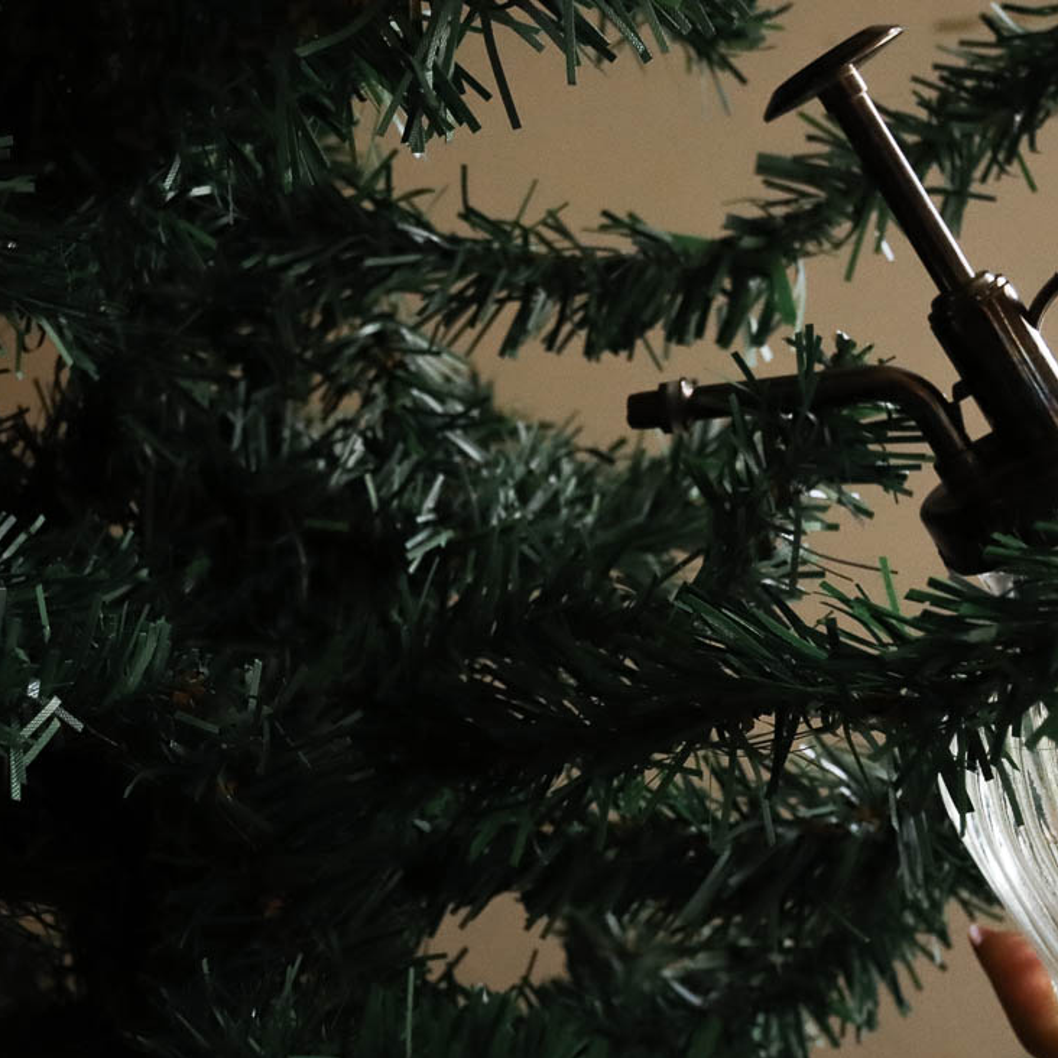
**Report the point-to-point distance between the brass pump sprayer located at (982, 354) and the flat pump cap located at (828, 68). Roughly is fine.**
5 cm

**Report the point-to-point distance between the curved metal spout located at (826, 393) and the metal plunger rod located at (896, 181). Roughly is fine.**
4 cm

**Report the point-to-point distance between the spot at pixel (177, 458) and the spot at pixel (588, 281). Roughly is fine.**
10 cm

**Report the point-to-point distance between the spot at pixel (116, 841) and the spot at pixel (201, 101). Roughly is fine.**
13 cm

**Along the viewing direction, how far away is the flat pump cap located at (828, 68)? Roughly is fine.**
33 cm

**When you look at this photo, can you tell me which of the two, the brass pump sprayer located at (982, 354) or the spot at pixel (177, 458), is positioned farther away from the camera that took it?**
the spot at pixel (177, 458)

**Could you estimate how far the curved metal spout located at (826, 393) is from the camera? Roughly is fine.**
35 cm

**Camera distance of the metal plunger rod located at (896, 181)? Roughly is fine.**
34 cm

